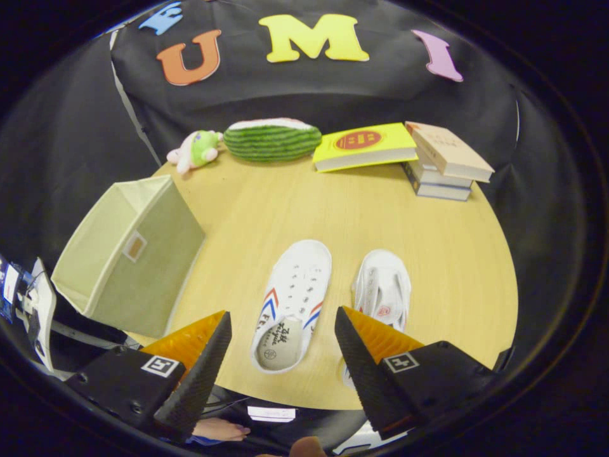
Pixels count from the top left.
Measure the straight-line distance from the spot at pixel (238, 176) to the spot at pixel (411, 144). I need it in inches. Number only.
19.3

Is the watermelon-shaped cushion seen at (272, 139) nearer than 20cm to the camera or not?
No

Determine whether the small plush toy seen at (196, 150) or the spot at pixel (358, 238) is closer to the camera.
spot at pixel (358, 238)

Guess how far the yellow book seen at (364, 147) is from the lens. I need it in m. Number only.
0.479

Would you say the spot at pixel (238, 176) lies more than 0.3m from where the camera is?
Yes

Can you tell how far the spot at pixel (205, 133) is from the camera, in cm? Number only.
55.2

